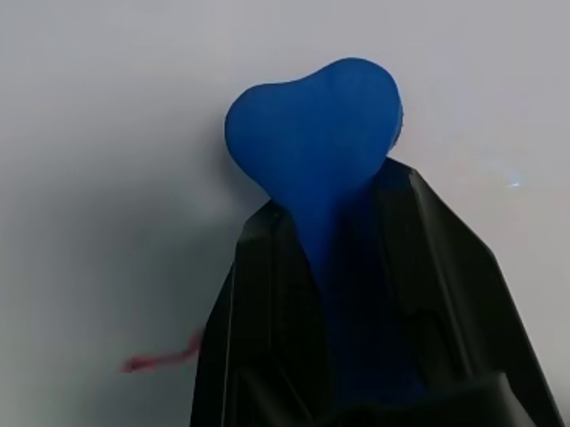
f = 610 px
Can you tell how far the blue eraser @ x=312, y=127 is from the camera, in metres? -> It's roughly 0.121 m from the lens.
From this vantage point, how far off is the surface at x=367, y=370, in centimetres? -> The depth is 12.4 cm.
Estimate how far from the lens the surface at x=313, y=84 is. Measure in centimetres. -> The camera is 12.2 cm from the surface at x=313, y=84.
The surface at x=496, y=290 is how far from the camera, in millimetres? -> Roughly 90 mm.
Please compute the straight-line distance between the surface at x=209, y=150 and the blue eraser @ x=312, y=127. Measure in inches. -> The distance is about 2.0 in.
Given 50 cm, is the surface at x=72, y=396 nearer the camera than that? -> Yes
